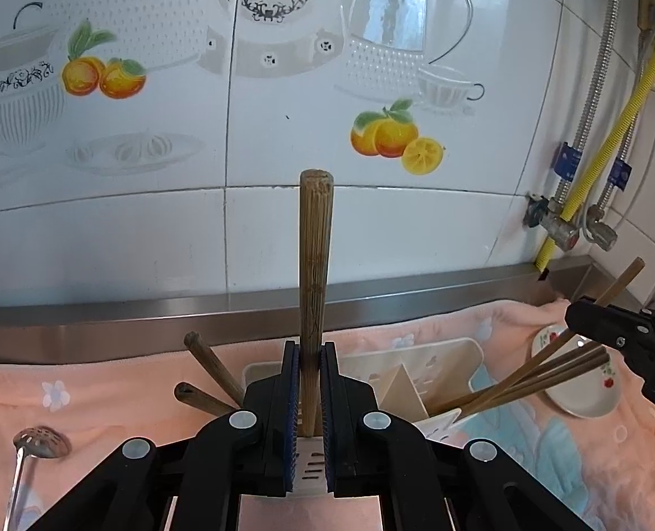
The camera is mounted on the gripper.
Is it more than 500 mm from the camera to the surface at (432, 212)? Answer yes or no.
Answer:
no
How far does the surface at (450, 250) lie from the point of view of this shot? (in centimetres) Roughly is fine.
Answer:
39 cm
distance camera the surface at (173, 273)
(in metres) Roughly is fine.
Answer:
0.29 m
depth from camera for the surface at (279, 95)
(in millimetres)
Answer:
229 mm
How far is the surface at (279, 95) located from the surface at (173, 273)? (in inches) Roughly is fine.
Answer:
7 in
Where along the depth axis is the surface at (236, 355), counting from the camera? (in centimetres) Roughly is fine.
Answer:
32 cm
